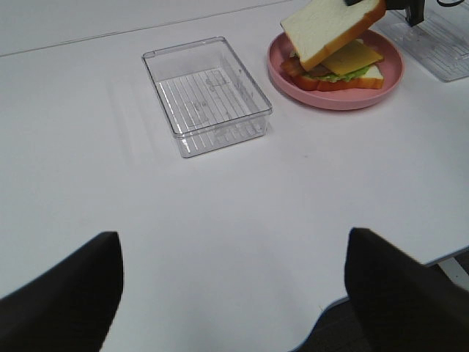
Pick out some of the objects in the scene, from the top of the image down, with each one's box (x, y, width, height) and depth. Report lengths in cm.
- clear plastic basket: [376, 1, 93, 80]; 64.2 cm
- pink plate: [267, 30, 137, 80]; 56.5 cm
- clear plastic basket: [143, 37, 129, 121]; 54.8 cm
- yellow cheese slice: [321, 40, 62, 36]; 56.0 cm
- green lettuce leaf: [306, 65, 64, 18]; 53.8 cm

